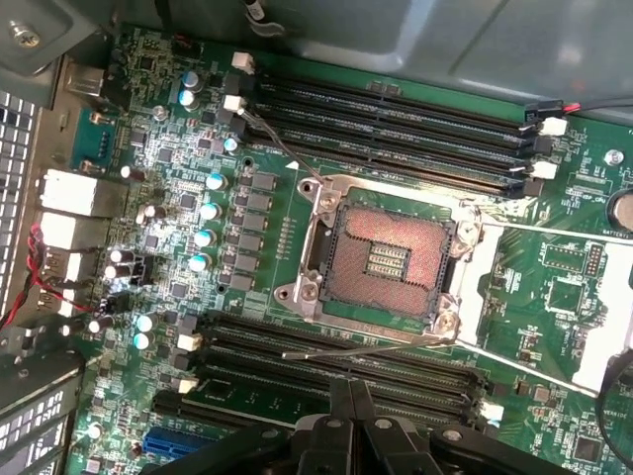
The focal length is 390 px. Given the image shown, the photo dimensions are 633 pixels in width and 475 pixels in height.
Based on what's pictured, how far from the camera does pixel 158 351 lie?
0.669 feet

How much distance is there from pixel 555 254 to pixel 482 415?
88mm

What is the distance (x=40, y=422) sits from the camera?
18.0 cm

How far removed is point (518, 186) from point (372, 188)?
70 mm

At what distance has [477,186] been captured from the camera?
194mm

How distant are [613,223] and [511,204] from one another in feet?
0.166

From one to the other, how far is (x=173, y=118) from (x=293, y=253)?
0.094 meters

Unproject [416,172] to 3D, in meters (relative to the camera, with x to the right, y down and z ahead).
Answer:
(0.050, -0.035, 0.194)

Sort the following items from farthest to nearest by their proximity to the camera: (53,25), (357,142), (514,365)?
(357,142) → (514,365) → (53,25)

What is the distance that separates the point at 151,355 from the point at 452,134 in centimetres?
19.3

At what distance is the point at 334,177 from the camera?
0.649ft

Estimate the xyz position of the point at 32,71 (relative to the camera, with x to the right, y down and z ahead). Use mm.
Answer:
(-114, -68, 155)

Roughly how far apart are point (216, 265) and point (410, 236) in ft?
0.332

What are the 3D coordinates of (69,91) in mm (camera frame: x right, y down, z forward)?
(-114, -70, 178)

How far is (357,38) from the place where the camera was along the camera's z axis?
0.175 metres

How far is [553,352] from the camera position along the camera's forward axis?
0.198 metres

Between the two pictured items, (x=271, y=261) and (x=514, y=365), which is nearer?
(x=514, y=365)

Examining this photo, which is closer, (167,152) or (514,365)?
(514,365)

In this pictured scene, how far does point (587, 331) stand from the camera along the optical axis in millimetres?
195

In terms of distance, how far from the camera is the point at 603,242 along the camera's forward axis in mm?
196

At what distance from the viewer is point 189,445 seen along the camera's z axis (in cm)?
19.7

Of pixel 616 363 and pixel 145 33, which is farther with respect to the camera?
pixel 145 33

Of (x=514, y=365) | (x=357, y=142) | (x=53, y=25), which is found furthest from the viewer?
(x=357, y=142)
